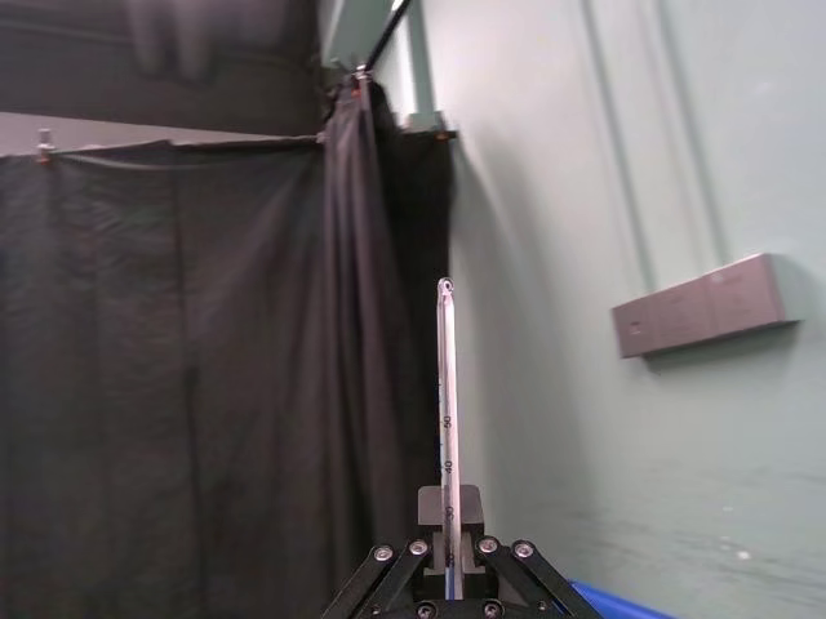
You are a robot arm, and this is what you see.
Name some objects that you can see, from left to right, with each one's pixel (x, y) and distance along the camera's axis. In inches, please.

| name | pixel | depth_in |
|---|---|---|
| black curtain | [218, 372] | 46.5 |
| grey electrical outlet box | [756, 292] | 24.2 |

